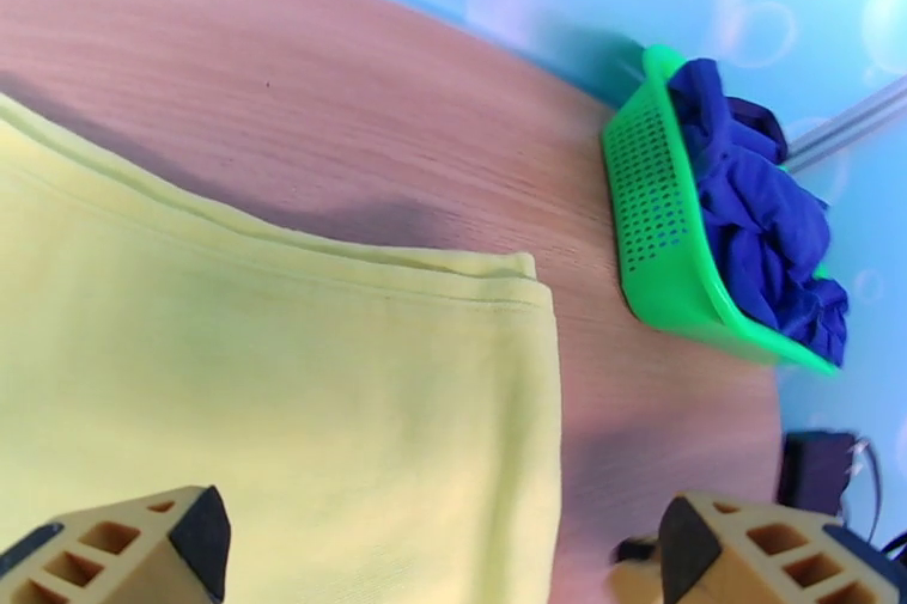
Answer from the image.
Is the yellow fabric @ (364, 396) less than 0.2 m from where the fingers end? True or false?
Answer: true
In this image, is the dark blue garment @ (766, 226) less than 0.2 m from the tips of the fingers? True or false?
Answer: false
For alignment with the basket @ (673, 285), would you move the gripper left or right? Tell me briefly.
Answer: My answer: right.
